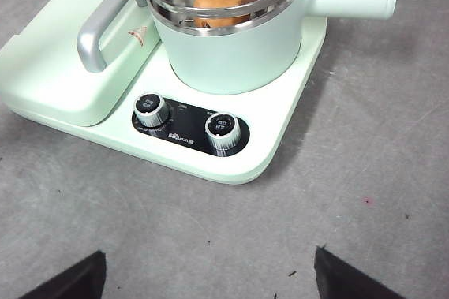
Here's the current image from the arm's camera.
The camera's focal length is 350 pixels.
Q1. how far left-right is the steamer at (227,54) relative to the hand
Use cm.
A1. 1.6 centimetres to the right

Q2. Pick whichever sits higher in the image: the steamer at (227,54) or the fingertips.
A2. the steamer at (227,54)

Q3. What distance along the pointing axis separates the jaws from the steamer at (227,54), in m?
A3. 0.249 metres

